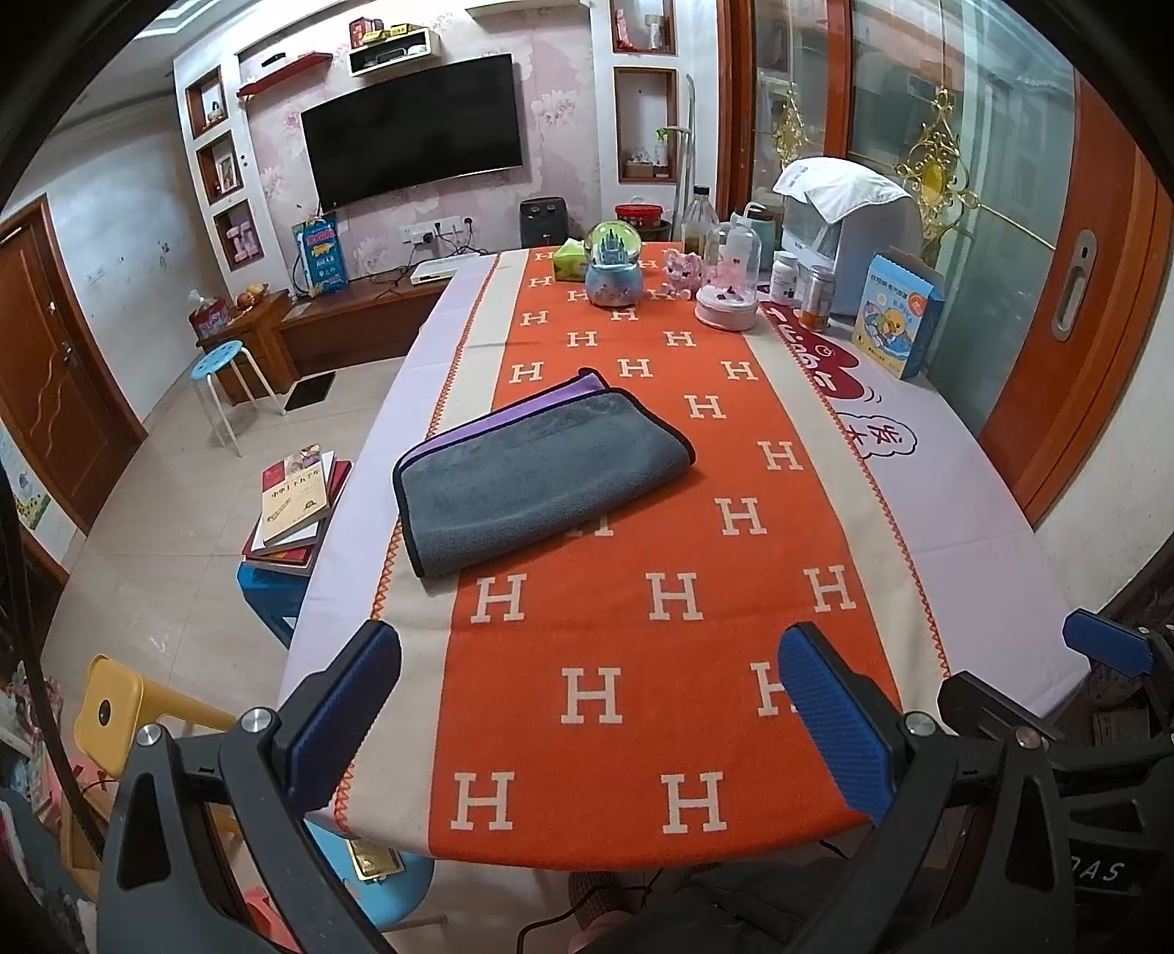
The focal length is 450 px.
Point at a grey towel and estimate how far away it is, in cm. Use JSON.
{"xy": [503, 488], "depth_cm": 45.3}
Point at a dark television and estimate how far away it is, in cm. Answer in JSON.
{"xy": [446, 120], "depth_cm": 150.0}
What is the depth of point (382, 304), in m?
1.901
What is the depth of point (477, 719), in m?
0.309
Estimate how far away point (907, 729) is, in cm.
6.3
